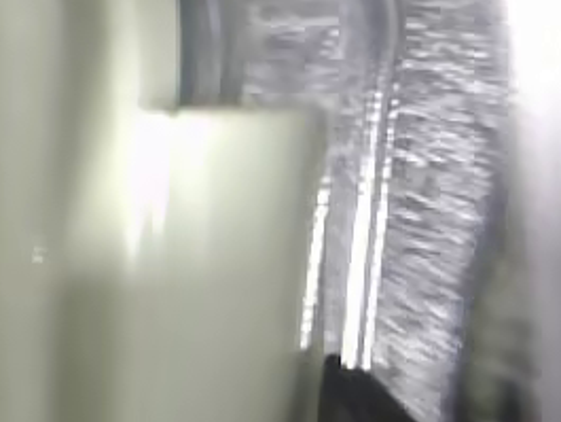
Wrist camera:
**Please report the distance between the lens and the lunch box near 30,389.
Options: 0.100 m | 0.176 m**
0.100 m

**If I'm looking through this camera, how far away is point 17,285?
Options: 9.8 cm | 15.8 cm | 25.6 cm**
9.8 cm

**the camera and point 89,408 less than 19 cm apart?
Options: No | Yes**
Yes

